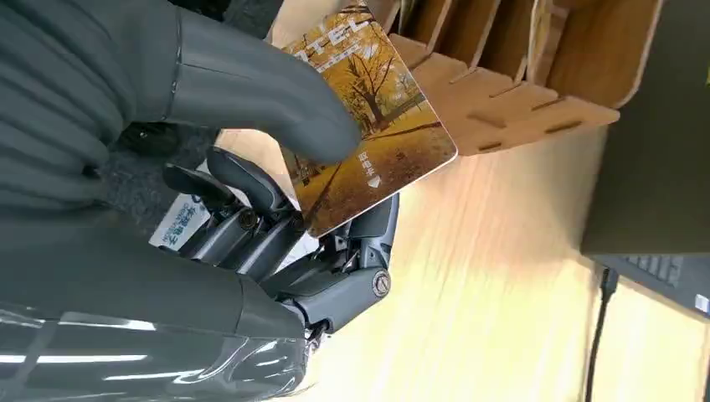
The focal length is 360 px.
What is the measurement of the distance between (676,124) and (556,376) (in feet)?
0.835

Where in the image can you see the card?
[367,126]

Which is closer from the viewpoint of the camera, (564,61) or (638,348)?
(564,61)

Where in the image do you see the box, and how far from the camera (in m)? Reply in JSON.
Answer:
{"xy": [502, 75], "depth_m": 0.195}

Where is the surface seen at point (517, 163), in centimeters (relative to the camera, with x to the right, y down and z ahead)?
(15.6, -3.9, 34.7)

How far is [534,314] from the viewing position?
34.8 centimetres

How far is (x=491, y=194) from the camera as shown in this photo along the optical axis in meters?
0.332

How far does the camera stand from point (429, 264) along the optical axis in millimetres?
302

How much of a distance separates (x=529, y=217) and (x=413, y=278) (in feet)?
0.467

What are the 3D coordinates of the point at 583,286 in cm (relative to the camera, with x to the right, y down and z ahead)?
(23.8, 8.7, 37.5)

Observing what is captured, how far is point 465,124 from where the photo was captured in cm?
26.0

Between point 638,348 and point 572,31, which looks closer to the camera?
point 572,31

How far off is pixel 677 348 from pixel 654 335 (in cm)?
4.9

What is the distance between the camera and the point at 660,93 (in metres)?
0.333

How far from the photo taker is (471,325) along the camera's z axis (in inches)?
12.54

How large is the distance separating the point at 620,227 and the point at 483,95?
0.213m

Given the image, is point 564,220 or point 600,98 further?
point 564,220

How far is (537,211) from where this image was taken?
35.5 centimetres

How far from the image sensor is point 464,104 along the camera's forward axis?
234mm
